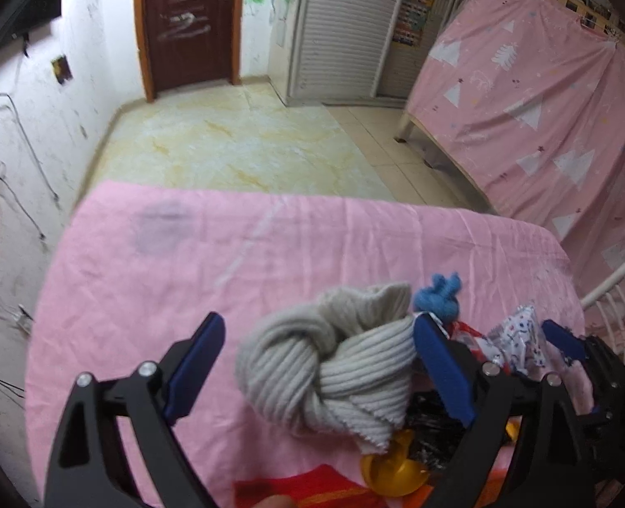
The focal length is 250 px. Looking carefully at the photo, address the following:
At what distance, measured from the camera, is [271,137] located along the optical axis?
1.478 metres

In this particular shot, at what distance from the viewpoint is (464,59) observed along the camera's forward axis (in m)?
0.915

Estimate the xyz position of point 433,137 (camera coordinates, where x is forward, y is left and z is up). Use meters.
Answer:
(1.332, -0.744, 0.722)

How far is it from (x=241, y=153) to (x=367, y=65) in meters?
1.251

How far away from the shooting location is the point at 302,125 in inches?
62.82

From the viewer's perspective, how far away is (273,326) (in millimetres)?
101

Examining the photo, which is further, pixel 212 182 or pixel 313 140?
pixel 313 140

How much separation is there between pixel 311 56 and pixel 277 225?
1.840 metres

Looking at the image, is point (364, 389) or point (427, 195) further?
point (427, 195)

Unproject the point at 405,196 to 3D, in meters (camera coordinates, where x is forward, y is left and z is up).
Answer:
(1.348, -0.524, 0.322)

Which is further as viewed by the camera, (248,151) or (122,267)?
(248,151)

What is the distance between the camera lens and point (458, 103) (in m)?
1.077

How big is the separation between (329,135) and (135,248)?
1626 mm

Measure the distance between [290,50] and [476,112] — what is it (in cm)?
126.1

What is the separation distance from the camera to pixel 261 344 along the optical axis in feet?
0.322

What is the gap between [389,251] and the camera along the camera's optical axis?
0.184 metres

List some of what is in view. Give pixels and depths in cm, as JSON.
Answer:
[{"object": "knotted grey knit cloth", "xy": [336, 370], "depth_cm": 9.5}]

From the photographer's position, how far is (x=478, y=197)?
4.139ft
